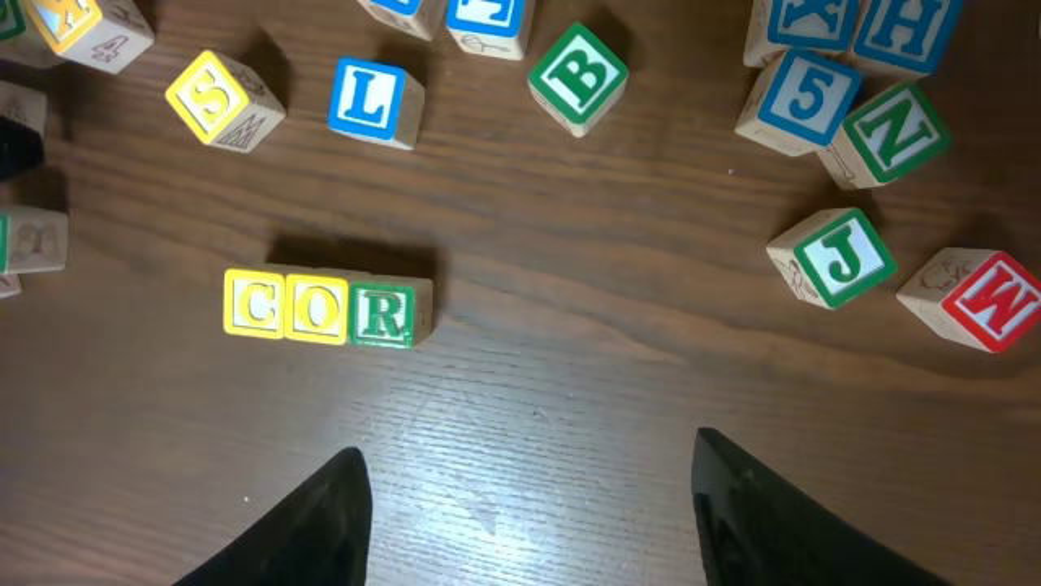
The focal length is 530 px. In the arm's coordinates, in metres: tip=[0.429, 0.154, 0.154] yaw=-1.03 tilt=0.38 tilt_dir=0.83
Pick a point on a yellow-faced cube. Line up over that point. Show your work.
Yellow-faced cube: at (316, 310)
Spot straight below the gripper: (555, 341)
Error right in the picture: about -0.105 m
Error up in the picture: about 0.018 m
Picture right, in the arm's axes = (cos(yaw), sin(yaw)) = (cos(-1.03), sin(-1.03)) = (0.515, -0.857)
Picture up, in the arm's axes = (-sin(yaw), cos(yaw)) = (0.857, 0.515)
Move = error right * picture right + error up * picture up = -0.105 * (0.515, -0.857) + 0.018 * (0.857, 0.515) = (-0.039, 0.099) m
New position = tip + move = (0.429, 0.154) + (-0.039, 0.099) = (0.390, 0.253) m
Length of the move = sqrt((-0.039)^2 + 0.099^2) = 0.106 m
Lined up already (within 0.02 m)? 0.106 >= 0.02, so no
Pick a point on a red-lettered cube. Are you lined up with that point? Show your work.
Red-lettered cube: at (973, 292)
Spot straight below the gripper: (555, 341)
Error right in the picture: about 0.161 m
Error up in the picture: about 0.028 m
Picture right, in the arm's axes = (cos(yaw), sin(yaw)) = (cos(-1.03), sin(-1.03)) = (0.515, -0.857)
Picture up, in the arm's axes = (-sin(yaw), cos(yaw)) = (0.857, 0.515)
Move = error right * picture right + error up * picture up = 0.161 * (0.515, -0.857) + 0.028 * (0.857, 0.515) = (0.107, -0.124) m
New position = tip + move = (0.429, 0.154) + (0.107, -0.124) = (0.536, 0.030) m
Length of the move = sqrt(0.107^2 + (-0.124)^2) = 0.164 m
Lined up (within 0.02 m)? 0.164 >= 0.02, so no
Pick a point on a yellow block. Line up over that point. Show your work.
Yellow block: at (207, 98)
Spot straight below the gripper: (555, 341)
Error right in the picture: about -0.151 m
Error up in the picture: about 0.110 m
Picture right, in the arm's axes = (cos(yaw), sin(yaw)) = (cos(-1.03), sin(-1.03)) = (0.515, -0.857)
Picture up, in the arm's axes = (-sin(yaw), cos(yaw)) = (0.857, 0.515)
Move = error right * picture right + error up * picture up = -0.151 * (0.515, -0.857) + 0.110 * (0.857, 0.515) = (0.017, 0.186) m
New position = tip + move = (0.429, 0.154) + (0.017, 0.186) = (0.446, 0.340) m
Length of the move = sqrt(0.017^2 + 0.186^2) = 0.187 m
Lined up already (within 0.02 m)? 0.187 >= 0.02, so no
